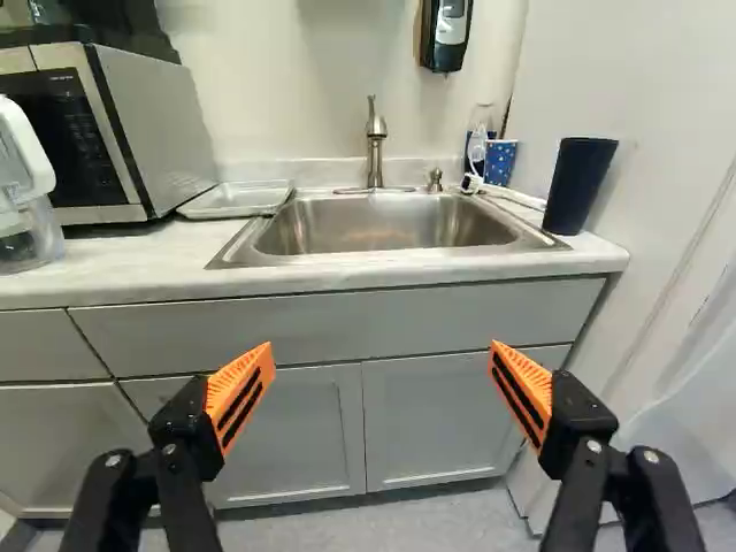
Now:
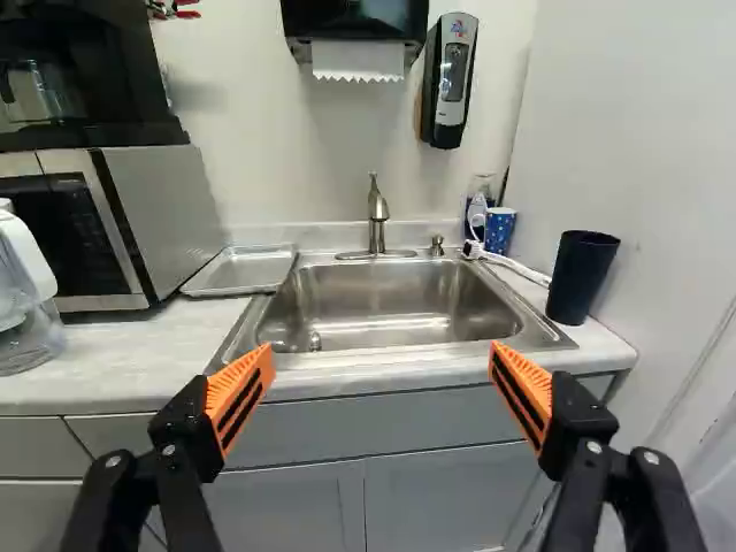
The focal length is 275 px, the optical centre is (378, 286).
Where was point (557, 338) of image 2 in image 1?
[551, 243]
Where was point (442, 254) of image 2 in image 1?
[440, 190]
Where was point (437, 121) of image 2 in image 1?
[437, 39]
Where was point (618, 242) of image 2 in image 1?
[616, 143]
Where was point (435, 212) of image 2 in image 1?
[434, 148]
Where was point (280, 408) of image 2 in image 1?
[277, 302]
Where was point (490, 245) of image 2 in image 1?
[489, 179]
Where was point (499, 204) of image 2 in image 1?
[501, 137]
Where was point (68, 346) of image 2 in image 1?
[68, 252]
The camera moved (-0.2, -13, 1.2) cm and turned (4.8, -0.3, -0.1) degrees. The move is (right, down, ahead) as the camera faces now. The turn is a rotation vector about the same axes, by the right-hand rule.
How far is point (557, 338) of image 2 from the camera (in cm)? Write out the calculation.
Match in image 1: (551, 243)
Lens distortion: small
Without the rotation = (551, 243) rotated by (-4.8, 0.3, 0.1) degrees = (551, 267)
Parallax in y = 267 - 338 = -71 px
Pixels from centre = 267 - 286 = -19 px
Depth = (focal length · move down - pixels from centre · move ahead) / parallax = (275 · (-13) - (-19) · 1.2) / (-71) = (-3575 - (-22.8)) / (-71) = -3552.2 / (-71) = 50.0 cm
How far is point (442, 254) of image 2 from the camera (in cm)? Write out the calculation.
Match in image 1: (440, 190)
Lens distortion: small
Without the rotation = (440, 190) rotated by (-4.8, 0.3, 0.1) degrees = (440, 215)
Parallax in y = 215 - 254 = -39 px
Pixels from centre = 215 - 286 = -71 px
Depth = (focal length · move down - pixels from centre · move ahead) / parallax = (275 · (-13) - (-71) · 1.2) / (-39) = (-3575 - (-85.2)) / (-39) = -3489.8 / (-39) = 89.5 cm
